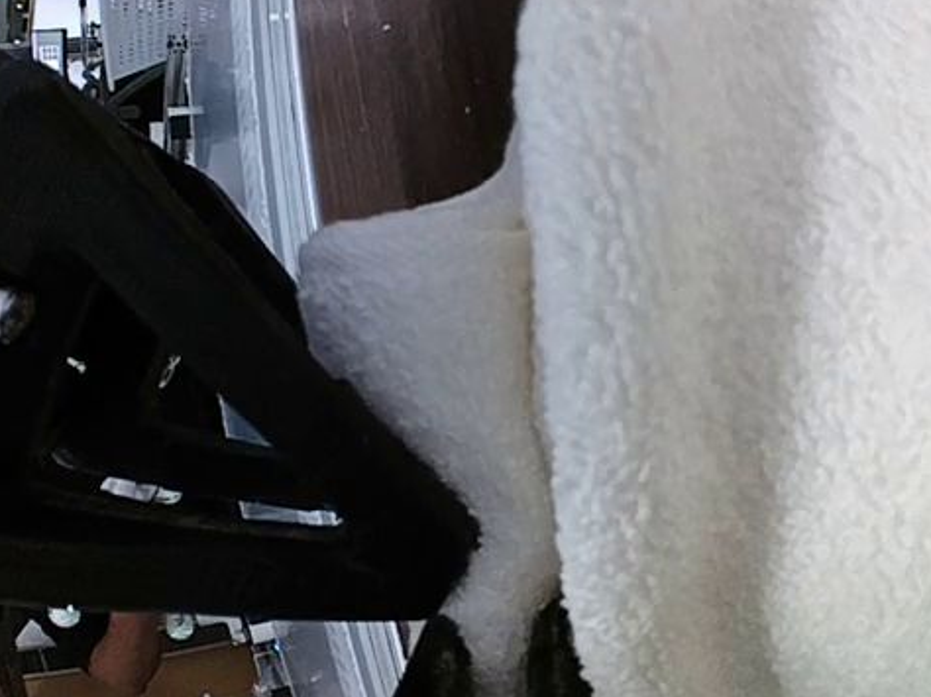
Input: Please report the left/right offset of the towel at (810,158) from the gripper. In cm, please.
Output: 2.8 right
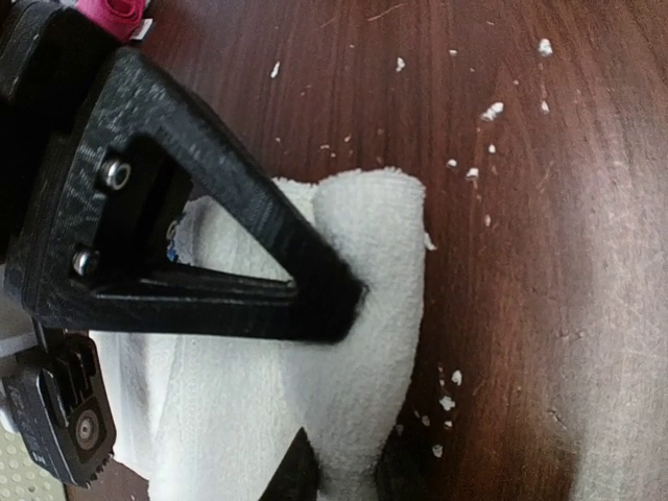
Input: Please report the left/right offset of the pink cloth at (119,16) from the gripper. In cm, please.
Output: 21.7 left
